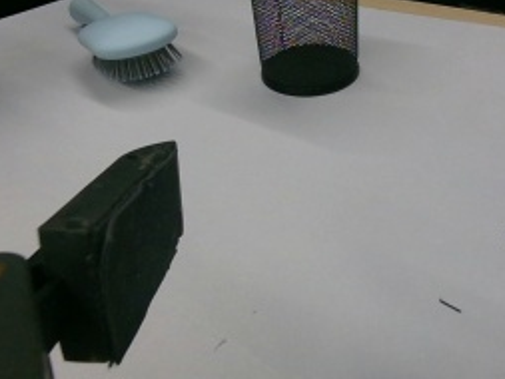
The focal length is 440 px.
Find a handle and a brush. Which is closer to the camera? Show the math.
Handle: pixel (80, 12), depth ≈ 46.8 cm
Brush: pixel (128, 38), depth ≈ 34.5 cm
Compare the depths: 34.5 < 46.8
Closer: brush
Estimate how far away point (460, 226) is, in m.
0.225
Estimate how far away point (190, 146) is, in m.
0.295
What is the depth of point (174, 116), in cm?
32.7
